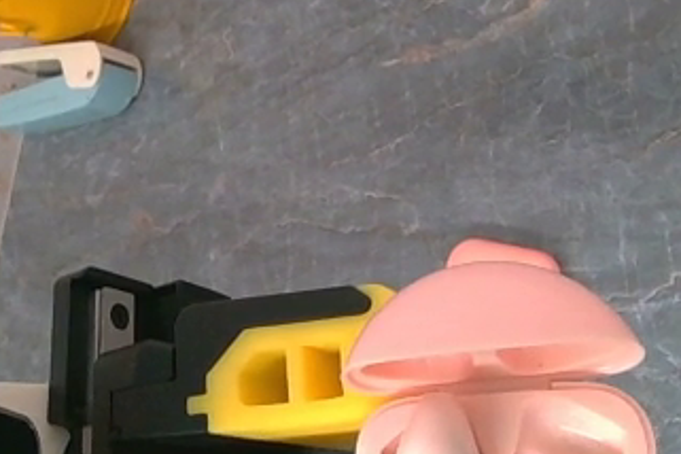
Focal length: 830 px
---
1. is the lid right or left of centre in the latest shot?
Right
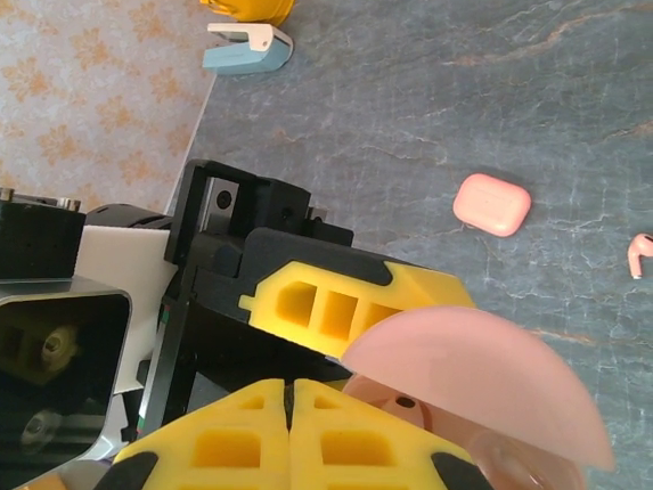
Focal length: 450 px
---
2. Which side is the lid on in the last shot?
Right
